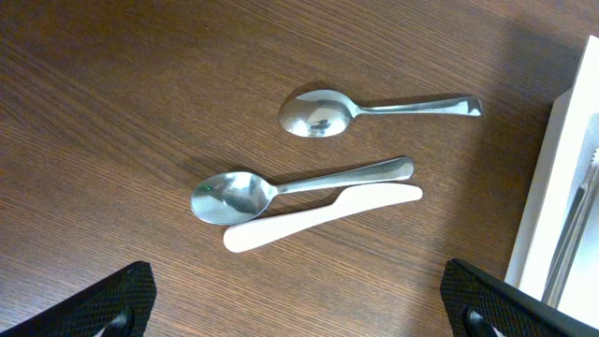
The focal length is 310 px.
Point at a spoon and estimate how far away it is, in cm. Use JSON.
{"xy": [316, 115], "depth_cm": 26.5}
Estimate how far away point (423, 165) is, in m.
0.277
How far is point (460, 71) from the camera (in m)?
0.292
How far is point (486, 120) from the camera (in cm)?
28.8
